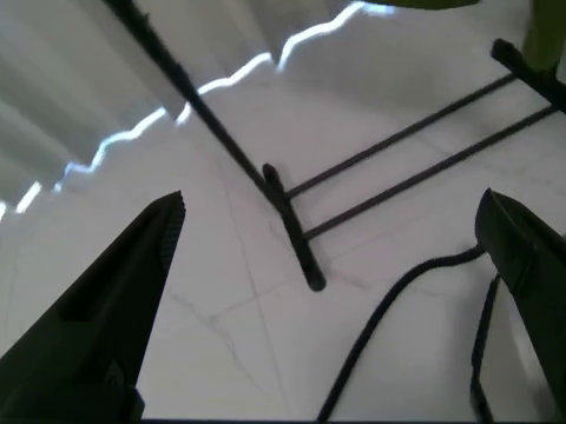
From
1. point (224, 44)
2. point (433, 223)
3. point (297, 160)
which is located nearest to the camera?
point (433, 223)

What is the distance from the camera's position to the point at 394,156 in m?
0.990

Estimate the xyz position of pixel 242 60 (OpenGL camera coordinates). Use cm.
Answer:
(-14.1, 53.7, -136.1)

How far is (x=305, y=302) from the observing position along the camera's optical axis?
2.921 feet

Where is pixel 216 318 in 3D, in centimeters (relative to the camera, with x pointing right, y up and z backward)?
(-16.3, -26.6, -95.6)

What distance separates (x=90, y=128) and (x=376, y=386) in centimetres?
127.4

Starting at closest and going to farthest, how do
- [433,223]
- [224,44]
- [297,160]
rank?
[433,223] → [297,160] → [224,44]

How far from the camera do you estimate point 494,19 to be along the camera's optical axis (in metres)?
1.090

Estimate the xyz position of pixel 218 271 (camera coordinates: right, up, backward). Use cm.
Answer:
(-16.8, -15.8, -102.2)

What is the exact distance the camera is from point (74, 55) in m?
1.187

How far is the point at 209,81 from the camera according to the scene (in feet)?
4.568

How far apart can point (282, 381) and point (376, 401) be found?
204mm

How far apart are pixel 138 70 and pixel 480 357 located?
1.231 m

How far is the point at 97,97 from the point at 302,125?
71.6 centimetres

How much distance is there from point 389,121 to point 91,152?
1.073 meters

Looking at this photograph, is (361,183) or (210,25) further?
(210,25)

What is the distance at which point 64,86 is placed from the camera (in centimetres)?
125.6

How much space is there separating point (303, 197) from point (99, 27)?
2.531ft

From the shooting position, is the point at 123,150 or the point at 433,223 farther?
the point at 123,150

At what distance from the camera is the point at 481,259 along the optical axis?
2.568ft

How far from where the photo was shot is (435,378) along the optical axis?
71.5 cm

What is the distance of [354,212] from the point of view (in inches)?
37.42

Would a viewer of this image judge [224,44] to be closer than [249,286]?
No
